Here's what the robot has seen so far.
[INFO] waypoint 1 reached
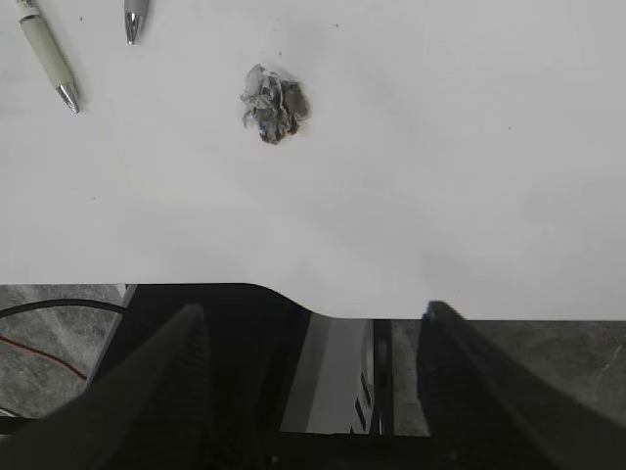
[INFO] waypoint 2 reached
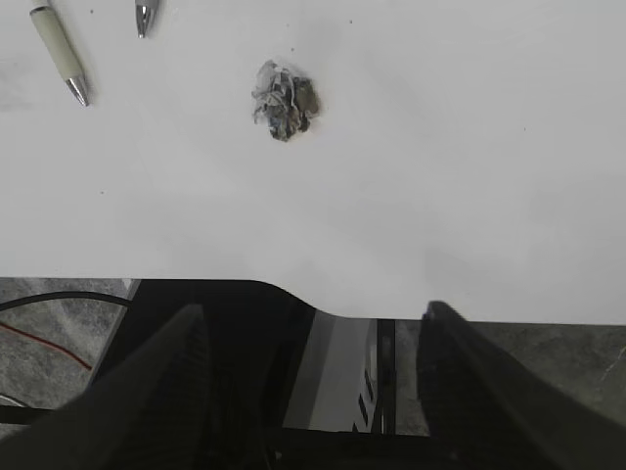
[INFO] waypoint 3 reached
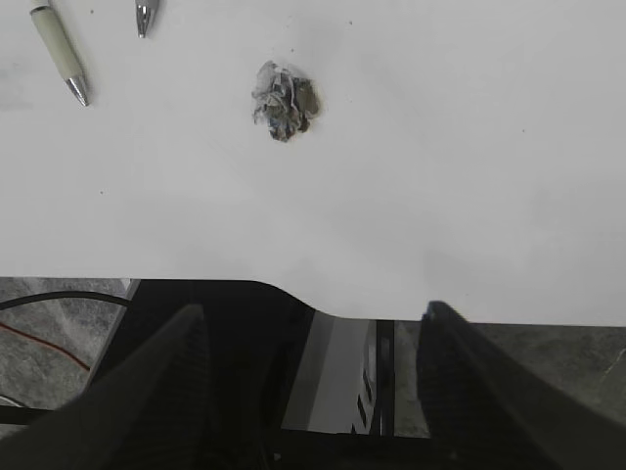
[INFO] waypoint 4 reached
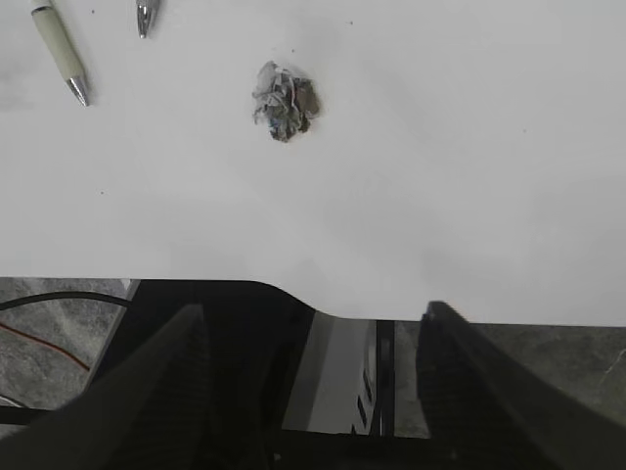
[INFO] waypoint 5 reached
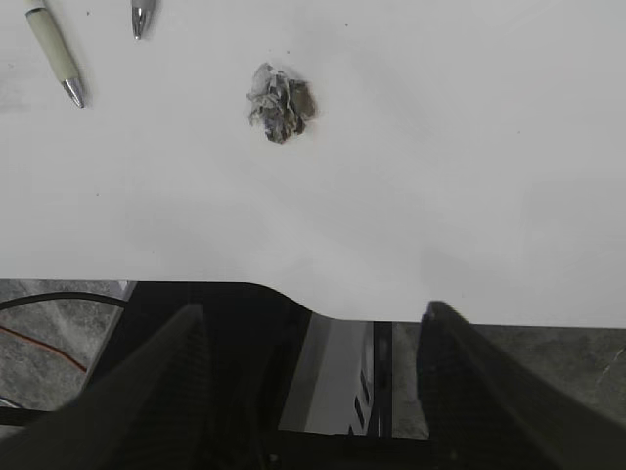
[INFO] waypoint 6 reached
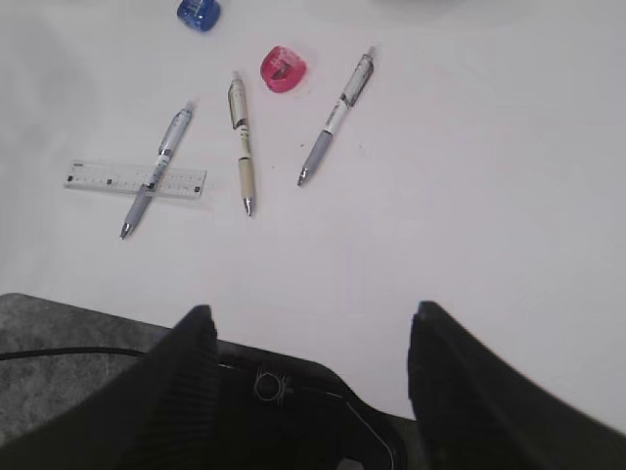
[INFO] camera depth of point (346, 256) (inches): 16.3
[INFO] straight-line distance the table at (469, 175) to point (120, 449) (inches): 15.2
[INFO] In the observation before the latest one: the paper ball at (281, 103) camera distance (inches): 9.6
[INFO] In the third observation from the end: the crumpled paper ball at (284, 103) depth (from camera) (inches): 9.7
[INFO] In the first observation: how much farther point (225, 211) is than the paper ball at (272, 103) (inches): 1.8
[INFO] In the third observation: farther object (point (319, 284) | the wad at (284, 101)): point (319, 284)
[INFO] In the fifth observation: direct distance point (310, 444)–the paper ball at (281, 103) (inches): 9.0
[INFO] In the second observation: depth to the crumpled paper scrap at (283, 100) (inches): 9.6
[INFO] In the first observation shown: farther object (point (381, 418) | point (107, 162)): point (381, 418)
